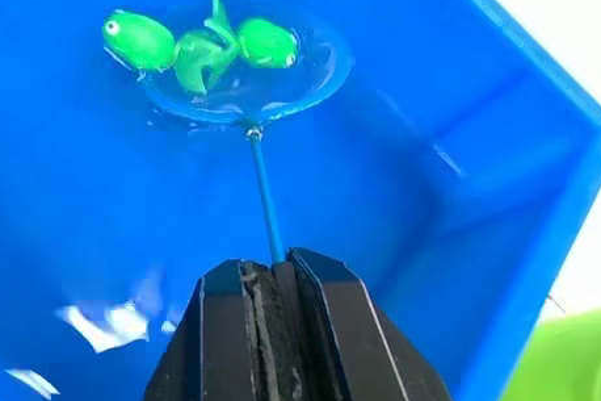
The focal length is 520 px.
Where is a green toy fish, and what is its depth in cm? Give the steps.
Location: (138, 40)
Endpoints: (121, 61), (276, 25)
Size in pixels = √((276 − 121)² + (61 − 25)²) = 159 px
Physical size ≈ 5.6 cm
Depth = focal length × physical size / size in pixels = 520 × 5.6 / 159 = 18.3 cm
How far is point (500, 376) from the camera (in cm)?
12.4
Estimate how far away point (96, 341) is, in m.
0.155
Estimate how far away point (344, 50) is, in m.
0.188
